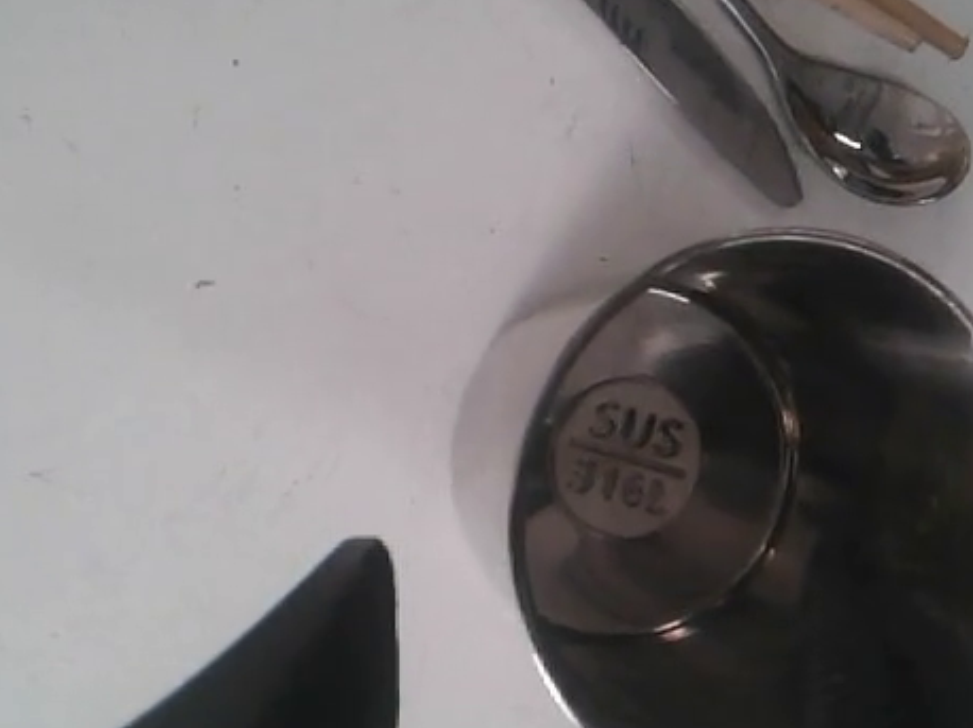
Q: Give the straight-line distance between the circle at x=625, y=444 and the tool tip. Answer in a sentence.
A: The circle at x=625, y=444 is located 10.5 cm from the end effector's fingertips.
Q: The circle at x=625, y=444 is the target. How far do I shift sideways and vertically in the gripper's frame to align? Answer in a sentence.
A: To center the circle at x=625, y=444 on the tool axis, the gripper moves 0.7 cm right and 2.9 cm down.
